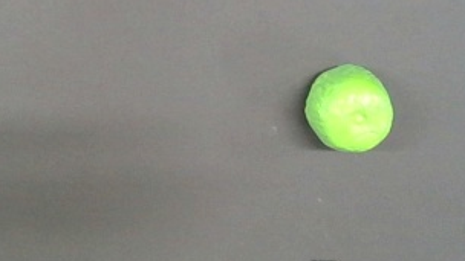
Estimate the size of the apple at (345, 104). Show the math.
True span ≈ 8.0 cm
Edges: (321, 72), (376, 145)
Span in pixels = sqrt((376 - 321)^2 + (145 - 72)^2) = 91 px
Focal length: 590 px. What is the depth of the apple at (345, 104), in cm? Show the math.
Depth = focal length * true span / span in pixels = 590 * 8.0 / 91 = 51.9 cm
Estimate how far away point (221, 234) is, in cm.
59.6
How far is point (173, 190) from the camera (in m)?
0.590
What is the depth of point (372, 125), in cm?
49.9
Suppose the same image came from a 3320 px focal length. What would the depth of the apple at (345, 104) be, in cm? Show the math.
Depth = focal length * true span / span in pixels = 3320 * 8.0 / 91 = 291.9 cm
